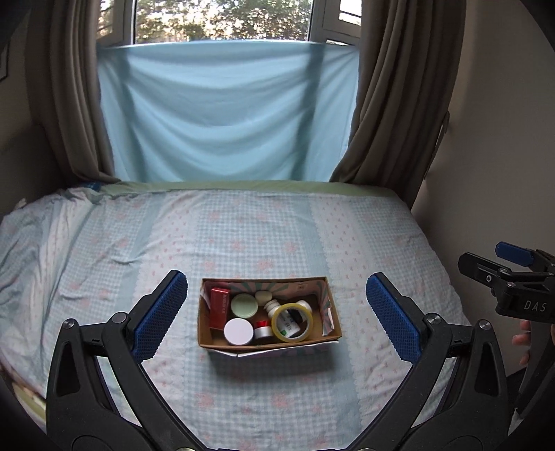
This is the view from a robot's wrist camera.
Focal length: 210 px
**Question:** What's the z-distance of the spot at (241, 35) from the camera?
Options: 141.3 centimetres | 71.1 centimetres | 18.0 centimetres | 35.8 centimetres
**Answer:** 71.1 centimetres

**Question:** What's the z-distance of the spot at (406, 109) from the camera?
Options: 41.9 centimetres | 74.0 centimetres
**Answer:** 74.0 centimetres

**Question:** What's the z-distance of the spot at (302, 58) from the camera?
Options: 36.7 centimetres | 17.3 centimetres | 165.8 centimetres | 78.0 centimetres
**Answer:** 78.0 centimetres

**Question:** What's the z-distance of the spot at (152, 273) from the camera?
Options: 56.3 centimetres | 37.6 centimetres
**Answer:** 56.3 centimetres

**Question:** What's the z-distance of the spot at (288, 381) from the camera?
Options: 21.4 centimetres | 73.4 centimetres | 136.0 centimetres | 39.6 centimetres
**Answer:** 39.6 centimetres

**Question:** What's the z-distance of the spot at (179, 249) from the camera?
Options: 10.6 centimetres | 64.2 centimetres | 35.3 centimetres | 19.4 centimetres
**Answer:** 64.2 centimetres

